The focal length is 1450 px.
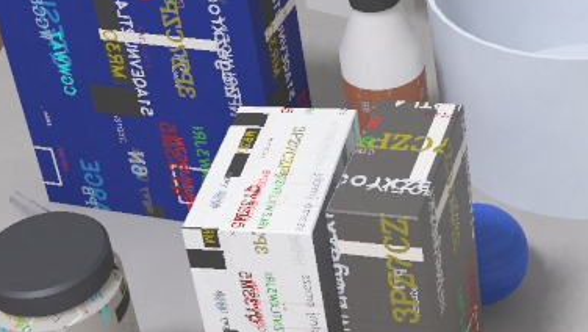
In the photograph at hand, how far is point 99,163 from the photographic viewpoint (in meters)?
0.915

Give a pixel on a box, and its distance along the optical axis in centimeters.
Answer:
(139, 32), 83.5 centimeters

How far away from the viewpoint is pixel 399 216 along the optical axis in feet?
1.993

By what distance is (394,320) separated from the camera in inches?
25.36

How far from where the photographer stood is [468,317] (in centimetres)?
71.2

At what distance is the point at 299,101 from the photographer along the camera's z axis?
2.875ft

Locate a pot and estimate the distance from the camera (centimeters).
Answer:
(577, 5), 99.4 centimeters

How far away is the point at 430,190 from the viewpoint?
0.621m

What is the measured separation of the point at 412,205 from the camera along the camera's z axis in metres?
0.612

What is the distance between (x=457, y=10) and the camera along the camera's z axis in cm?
95.1
